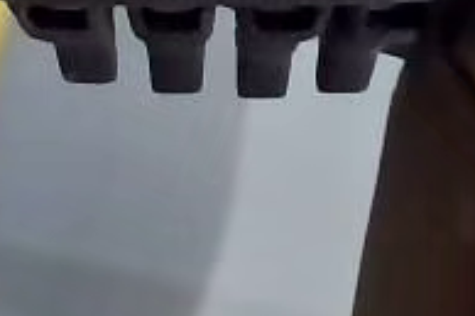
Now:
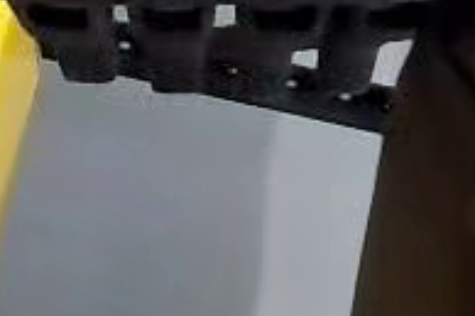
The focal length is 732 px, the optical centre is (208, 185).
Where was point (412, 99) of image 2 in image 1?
on the gripper
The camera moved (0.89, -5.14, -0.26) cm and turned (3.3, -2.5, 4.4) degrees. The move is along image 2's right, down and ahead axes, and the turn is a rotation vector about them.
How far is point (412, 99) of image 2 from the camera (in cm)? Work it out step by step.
Match in image 1: it moves with the camera, so can't triangulate
Estimated depth: about 6.0 cm
